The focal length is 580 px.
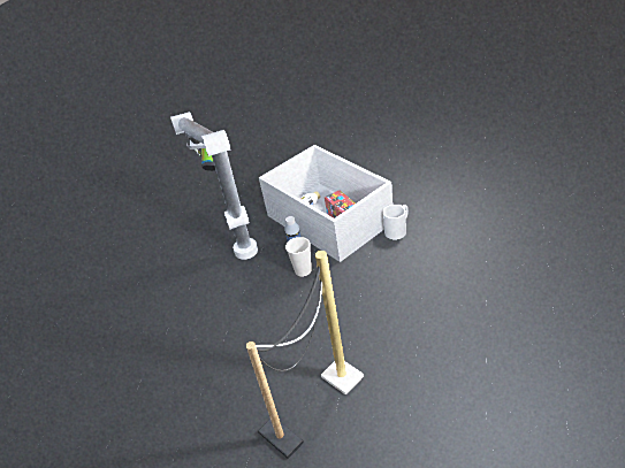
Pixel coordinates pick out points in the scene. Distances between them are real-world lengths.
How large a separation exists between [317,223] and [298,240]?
3.29 inches

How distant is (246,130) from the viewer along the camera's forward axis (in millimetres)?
2602

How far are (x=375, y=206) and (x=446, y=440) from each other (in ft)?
2.58

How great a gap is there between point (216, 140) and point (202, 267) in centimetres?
50.5

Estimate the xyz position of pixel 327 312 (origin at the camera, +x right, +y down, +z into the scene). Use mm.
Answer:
(36, 182, 1349)

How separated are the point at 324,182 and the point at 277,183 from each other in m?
0.21

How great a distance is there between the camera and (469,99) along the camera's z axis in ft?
8.38

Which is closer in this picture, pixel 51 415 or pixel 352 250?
pixel 51 415

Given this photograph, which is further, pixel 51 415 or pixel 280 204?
pixel 280 204

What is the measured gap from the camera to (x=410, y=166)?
7.293 feet

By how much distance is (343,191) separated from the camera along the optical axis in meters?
2.11

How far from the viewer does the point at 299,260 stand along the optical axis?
1787 millimetres

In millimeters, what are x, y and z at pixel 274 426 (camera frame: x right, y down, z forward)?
(-88, 452, 1371)

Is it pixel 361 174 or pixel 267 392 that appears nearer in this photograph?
pixel 267 392

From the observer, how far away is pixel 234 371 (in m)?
1.60

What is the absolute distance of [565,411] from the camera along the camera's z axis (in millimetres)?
1361

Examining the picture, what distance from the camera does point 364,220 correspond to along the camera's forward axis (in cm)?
186.0
